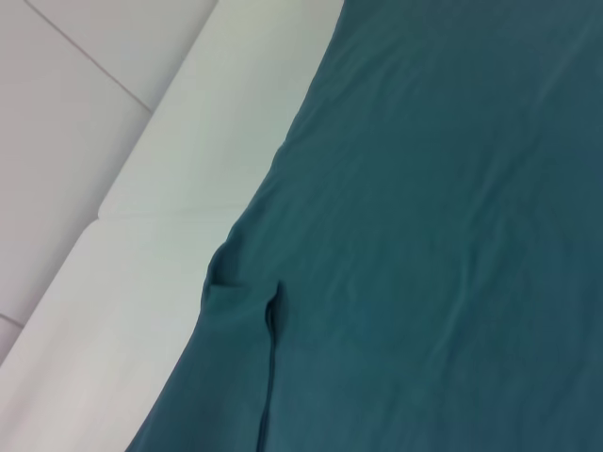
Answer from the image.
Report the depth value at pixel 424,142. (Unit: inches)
Looks like 18.8 inches.

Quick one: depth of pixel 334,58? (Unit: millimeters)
It's roughly 647 millimeters from the lens.

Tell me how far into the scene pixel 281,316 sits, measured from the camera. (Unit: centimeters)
46.6 centimeters.

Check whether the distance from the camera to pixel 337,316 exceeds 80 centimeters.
no

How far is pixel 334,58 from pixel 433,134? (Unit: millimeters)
Close to 219 millimeters.

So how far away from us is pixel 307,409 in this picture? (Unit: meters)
Roughly 0.398 meters from the viewpoint.

